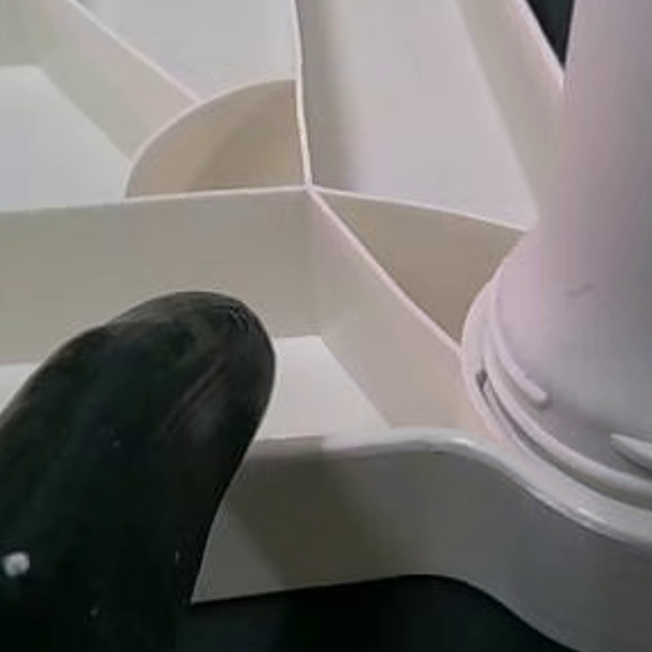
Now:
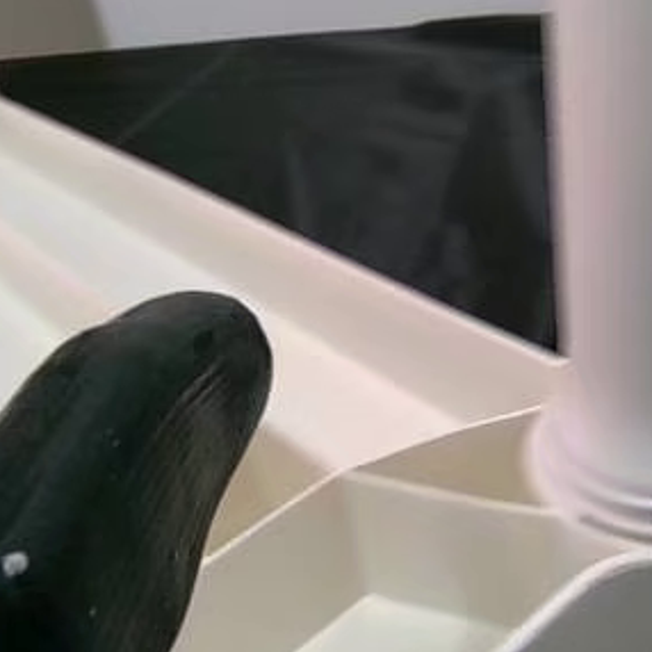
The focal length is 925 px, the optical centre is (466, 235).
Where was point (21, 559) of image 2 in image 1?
on the gripper
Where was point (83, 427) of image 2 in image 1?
on the gripper
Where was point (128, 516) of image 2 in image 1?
on the gripper
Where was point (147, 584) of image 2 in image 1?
on the gripper
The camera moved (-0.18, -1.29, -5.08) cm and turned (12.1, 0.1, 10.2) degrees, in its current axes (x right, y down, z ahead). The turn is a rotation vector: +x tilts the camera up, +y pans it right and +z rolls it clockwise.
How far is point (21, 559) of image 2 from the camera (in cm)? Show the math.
In image 1: it moves with the camera, so can't triangulate
Depth by eye ≈ 5.9 cm
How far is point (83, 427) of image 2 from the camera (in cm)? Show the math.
In image 1: it moves with the camera, so can't triangulate
Depth by eye ≈ 6.6 cm
